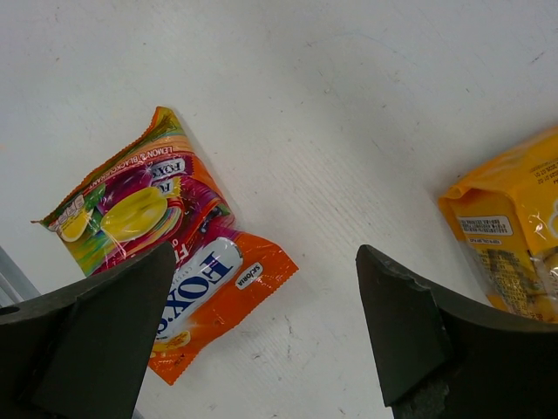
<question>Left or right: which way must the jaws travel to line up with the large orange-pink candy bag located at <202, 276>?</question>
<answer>Left!</answer>
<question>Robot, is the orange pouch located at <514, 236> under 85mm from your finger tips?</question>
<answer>No</answer>
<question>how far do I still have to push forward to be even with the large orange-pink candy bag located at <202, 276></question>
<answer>32mm more.</answer>
